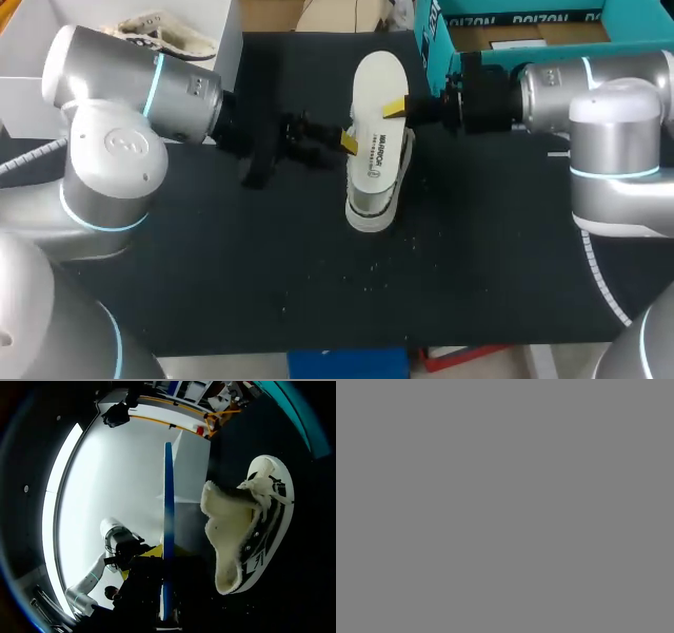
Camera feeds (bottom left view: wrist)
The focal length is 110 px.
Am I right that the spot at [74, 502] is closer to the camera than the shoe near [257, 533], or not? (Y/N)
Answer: N
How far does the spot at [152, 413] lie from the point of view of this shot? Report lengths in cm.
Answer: 158.0 cm
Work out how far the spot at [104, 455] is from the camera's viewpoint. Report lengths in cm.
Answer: 145.4 cm
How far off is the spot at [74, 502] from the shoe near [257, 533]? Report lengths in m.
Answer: 2.068 m
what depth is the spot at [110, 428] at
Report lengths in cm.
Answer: 147.9 cm
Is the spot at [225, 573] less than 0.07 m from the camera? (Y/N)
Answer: N
